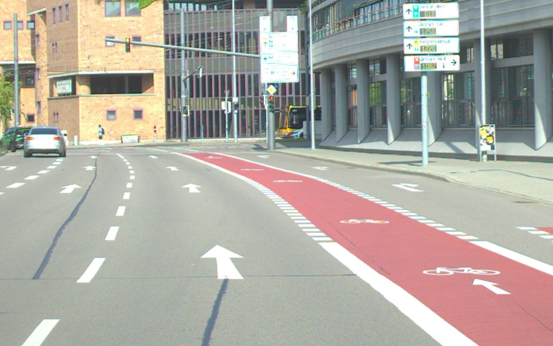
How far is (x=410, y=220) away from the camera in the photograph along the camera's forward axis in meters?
26.2

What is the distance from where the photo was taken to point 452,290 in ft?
49.4

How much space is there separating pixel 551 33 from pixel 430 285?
1510 inches

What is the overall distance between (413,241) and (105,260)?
4852 mm

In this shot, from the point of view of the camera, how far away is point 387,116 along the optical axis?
76.8 metres

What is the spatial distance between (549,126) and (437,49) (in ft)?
14.5

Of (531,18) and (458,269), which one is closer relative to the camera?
(458,269)

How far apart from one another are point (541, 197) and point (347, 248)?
14.0 meters

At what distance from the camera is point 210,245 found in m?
20.9

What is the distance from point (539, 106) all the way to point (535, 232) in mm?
33262

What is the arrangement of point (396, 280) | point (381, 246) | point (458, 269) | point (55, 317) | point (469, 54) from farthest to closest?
point (469, 54), point (381, 246), point (458, 269), point (396, 280), point (55, 317)

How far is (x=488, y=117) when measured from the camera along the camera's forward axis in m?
62.0

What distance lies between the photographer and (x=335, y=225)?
988 inches

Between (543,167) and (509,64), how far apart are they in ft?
44.6

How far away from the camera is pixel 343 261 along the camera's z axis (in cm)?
1840

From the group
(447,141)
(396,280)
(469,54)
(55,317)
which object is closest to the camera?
(55,317)

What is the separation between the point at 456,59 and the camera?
2083 inches

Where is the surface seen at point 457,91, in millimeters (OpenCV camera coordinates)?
(7235, -3215, 64743)

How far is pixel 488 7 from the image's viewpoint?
52.9m

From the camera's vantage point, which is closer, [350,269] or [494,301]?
[494,301]

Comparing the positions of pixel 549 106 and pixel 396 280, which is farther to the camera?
pixel 549 106

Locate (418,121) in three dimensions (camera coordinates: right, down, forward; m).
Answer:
(6.21, -2.24, 70.96)

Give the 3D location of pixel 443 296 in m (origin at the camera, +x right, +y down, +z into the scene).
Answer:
(1.50, 1.10, 14.65)
